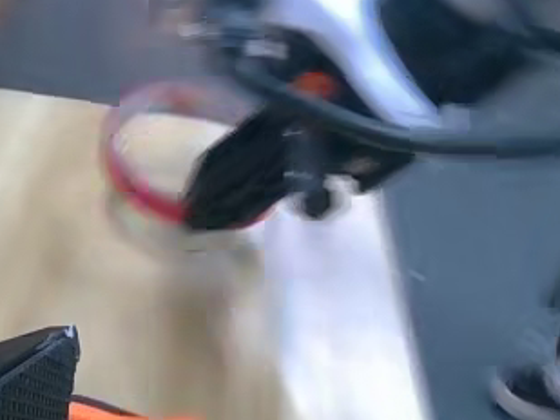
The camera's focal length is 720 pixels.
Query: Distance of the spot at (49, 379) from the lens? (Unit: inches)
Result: Approx. 3.5 inches
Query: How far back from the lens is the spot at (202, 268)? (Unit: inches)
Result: Approx. 12.7 inches
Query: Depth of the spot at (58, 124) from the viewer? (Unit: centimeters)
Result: Approx. 40.3 centimeters
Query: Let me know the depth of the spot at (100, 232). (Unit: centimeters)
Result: Approx. 33.2 centimeters
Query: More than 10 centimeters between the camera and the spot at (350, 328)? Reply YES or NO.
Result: YES
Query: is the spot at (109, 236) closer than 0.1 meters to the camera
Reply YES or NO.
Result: NO
